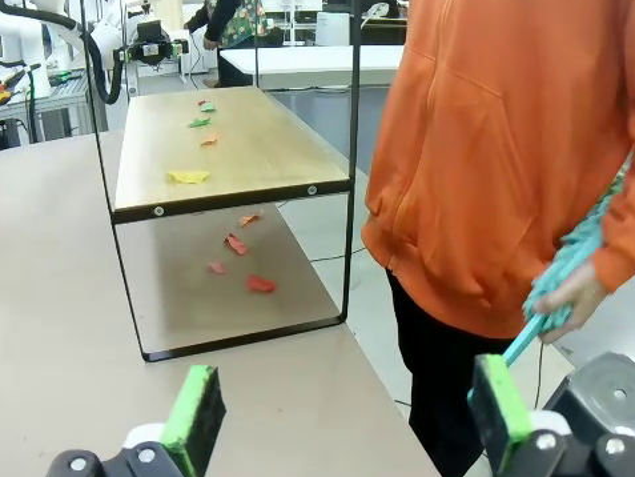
How far does the spot at pixel (467, 64) lie from the point of view of this shot (millimetres)? Number only.

533

camera to the teal duster located at (565, 257) distance pls
Answer in millimetres. Number only.

517

Which object has the greater depth, the spot at pixel (40, 112) or the spot at pixel (51, 129)?

spot at pixel (51, 129)

How far away from the viewer does the spot at pixel (617, 148) sit (millimetres)? Number only.

487

